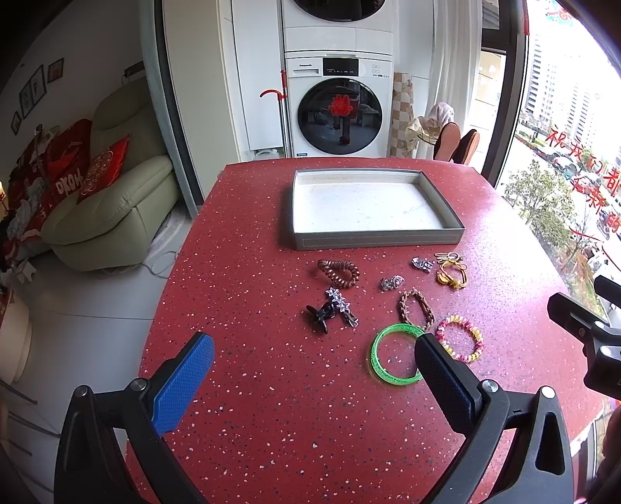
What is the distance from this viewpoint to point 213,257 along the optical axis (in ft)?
1.21

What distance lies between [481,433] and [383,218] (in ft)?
1.29

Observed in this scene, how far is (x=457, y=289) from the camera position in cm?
30.5

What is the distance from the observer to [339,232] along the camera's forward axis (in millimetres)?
339

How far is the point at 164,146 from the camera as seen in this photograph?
3.260ft

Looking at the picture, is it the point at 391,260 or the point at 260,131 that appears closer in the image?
the point at 391,260

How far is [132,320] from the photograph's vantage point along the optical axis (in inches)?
34.97

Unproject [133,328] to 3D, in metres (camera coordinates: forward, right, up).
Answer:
(0.860, -0.839, -0.298)

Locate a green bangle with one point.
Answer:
[394,355]

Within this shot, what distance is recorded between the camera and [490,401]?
0.177ft

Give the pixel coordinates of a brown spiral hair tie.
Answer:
[339, 273]

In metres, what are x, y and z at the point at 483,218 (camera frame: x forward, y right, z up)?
(0.417, 0.371, 0.102)

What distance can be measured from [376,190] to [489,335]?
351mm

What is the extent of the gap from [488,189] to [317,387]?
0.64m

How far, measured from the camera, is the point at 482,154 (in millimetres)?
1391

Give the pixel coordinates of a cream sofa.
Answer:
(113, 202)

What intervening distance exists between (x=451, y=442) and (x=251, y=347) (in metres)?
0.26

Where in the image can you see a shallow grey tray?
[373,237]

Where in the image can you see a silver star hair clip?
(342, 304)

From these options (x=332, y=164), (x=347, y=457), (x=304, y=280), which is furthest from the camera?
(x=332, y=164)

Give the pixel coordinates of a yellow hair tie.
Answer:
(452, 273)

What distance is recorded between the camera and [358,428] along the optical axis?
0.20m

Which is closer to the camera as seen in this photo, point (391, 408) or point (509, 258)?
point (391, 408)
